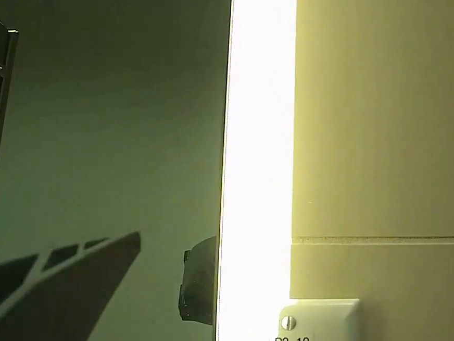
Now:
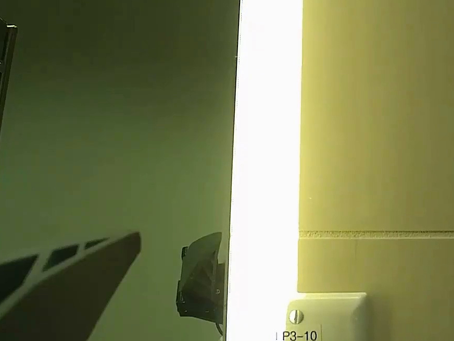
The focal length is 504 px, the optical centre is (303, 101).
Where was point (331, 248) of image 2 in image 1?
[324, 254]
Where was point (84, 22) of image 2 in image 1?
[84, 27]
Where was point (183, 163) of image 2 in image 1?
[183, 167]
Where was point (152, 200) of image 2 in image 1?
[152, 204]
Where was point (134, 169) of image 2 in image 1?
[134, 173]
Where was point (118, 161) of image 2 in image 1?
[119, 165]
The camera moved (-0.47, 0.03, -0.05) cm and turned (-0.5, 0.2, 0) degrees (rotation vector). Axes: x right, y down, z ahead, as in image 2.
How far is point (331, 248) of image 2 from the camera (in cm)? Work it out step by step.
Same point in image 1: (324, 254)
Lens distortion: small
Without the rotation = (324, 254) rotated by (0.5, -0.2, 0) degrees = (322, 249)
Parallax in x = 322 - 331 = -9 px, too small to triangulate
Depth by eye: about 26.6 cm
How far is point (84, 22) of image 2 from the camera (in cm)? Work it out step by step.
Same point in image 1: (84, 27)
Lens distortion: too large to triangulate
Depth by eye: about 154.8 cm
